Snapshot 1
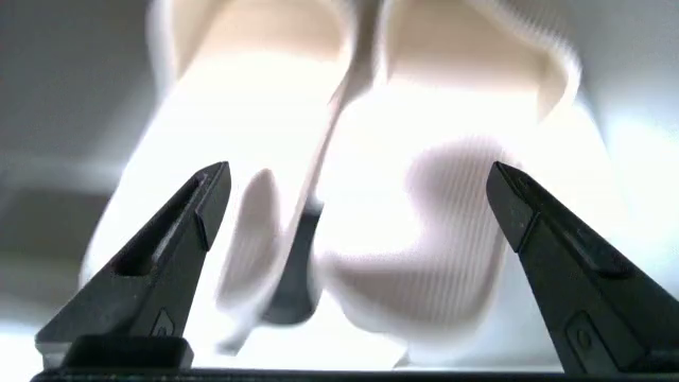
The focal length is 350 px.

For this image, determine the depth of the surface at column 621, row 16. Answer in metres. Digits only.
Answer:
0.28
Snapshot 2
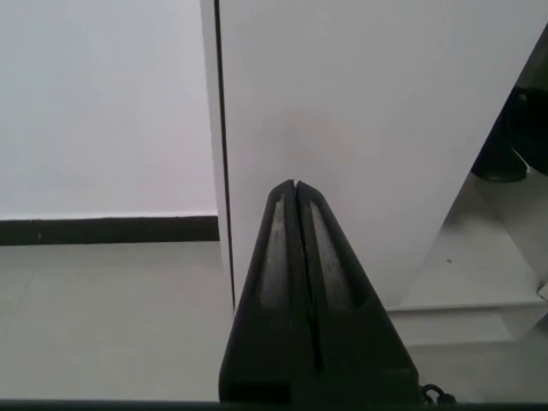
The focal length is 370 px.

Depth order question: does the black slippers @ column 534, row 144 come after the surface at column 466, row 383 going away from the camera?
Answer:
nope
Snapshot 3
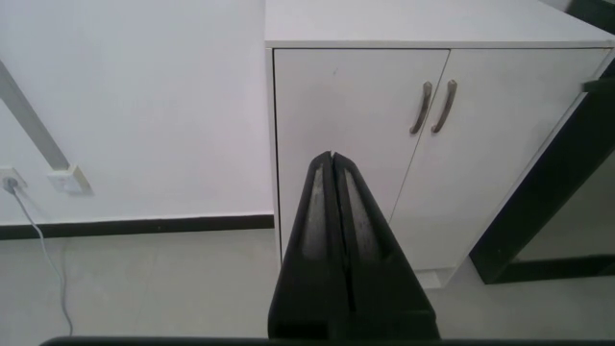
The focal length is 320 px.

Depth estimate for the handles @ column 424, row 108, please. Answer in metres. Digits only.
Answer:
0.50
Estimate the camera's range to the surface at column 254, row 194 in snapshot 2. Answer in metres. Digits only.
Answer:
0.37
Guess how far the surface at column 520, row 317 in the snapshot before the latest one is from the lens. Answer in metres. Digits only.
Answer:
0.66
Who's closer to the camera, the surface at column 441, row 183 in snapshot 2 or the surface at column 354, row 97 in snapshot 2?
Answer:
surface at column 354, row 97 in snapshot 2
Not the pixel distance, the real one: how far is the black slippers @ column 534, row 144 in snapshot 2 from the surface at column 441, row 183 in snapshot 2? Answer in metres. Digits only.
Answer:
0.21
